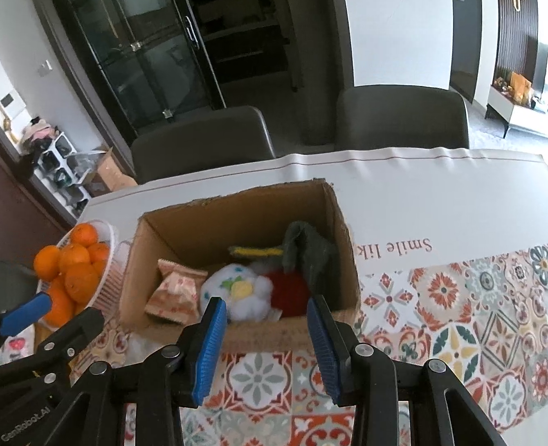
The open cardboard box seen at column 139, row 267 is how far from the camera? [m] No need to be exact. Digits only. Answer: 0.26
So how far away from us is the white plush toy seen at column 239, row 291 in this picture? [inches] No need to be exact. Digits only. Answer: 11
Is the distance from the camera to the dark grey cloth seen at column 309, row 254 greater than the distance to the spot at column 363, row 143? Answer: no
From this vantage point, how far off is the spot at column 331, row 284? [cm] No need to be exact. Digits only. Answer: 28
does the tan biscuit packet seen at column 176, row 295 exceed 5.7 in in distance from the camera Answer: yes
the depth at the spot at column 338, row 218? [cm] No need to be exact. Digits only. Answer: 24
